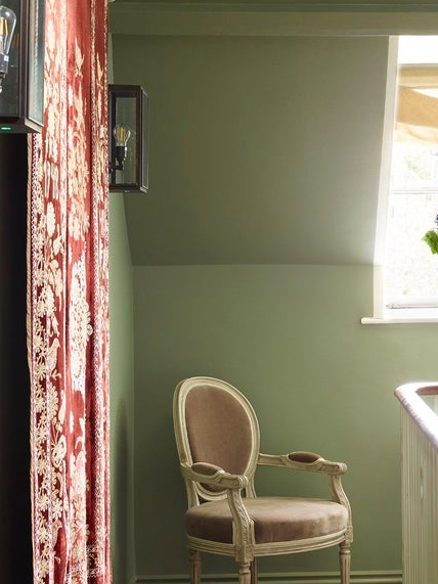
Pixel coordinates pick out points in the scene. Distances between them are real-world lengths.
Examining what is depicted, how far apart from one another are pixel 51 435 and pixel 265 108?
2.29 m

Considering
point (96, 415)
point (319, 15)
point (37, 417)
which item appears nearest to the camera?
point (37, 417)

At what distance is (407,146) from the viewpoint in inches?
220

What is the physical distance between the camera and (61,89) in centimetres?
301

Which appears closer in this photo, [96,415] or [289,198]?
[96,415]

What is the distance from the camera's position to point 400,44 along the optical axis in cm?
538

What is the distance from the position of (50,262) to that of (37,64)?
1.83 feet

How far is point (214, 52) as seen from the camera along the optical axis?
14.9 feet

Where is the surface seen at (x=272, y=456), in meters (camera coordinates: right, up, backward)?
(0.25, -0.76, -5.01)

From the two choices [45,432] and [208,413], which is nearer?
[45,432]

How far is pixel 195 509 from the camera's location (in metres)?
4.66

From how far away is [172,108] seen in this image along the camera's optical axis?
4.71 metres

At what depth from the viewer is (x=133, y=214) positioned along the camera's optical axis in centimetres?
501

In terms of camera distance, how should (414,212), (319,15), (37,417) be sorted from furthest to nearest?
(414,212) → (319,15) → (37,417)

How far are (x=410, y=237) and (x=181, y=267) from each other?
124cm

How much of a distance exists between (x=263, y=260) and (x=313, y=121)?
77 centimetres

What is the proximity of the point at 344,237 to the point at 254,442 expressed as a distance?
1043 millimetres

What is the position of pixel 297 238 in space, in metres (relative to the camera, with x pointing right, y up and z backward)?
(0.37, 0.25, -5.11)

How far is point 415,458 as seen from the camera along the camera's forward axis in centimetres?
316

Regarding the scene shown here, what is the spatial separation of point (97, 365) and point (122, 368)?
138 cm

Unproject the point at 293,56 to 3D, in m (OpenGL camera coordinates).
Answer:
(0.31, 0.99, -4.57)

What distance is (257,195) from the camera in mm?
4983
